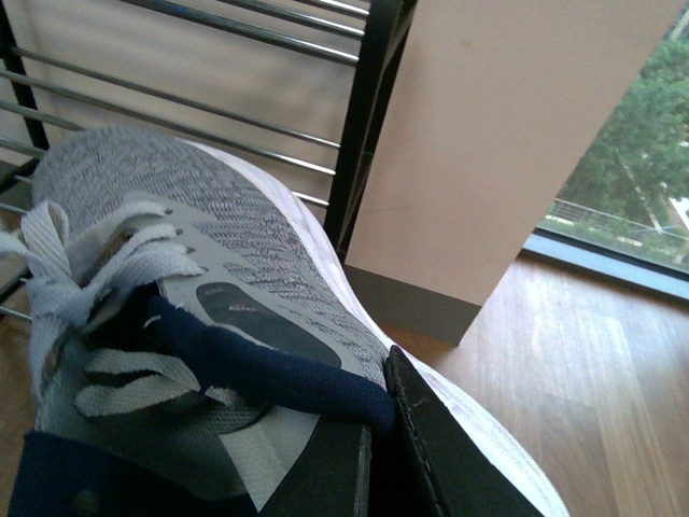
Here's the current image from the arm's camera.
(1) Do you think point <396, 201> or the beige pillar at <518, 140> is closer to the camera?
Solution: The beige pillar at <518, 140> sits closer.
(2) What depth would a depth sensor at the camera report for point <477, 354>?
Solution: Depth: 79.5cm.
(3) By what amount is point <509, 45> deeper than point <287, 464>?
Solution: It's 35.1cm deeper.
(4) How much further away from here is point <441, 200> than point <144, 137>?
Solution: Point <441, 200> sits 39.4cm further back.
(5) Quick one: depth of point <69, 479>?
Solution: Roughly 9.6cm.
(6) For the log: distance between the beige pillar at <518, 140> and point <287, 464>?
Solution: Around 49.4cm, point to point.
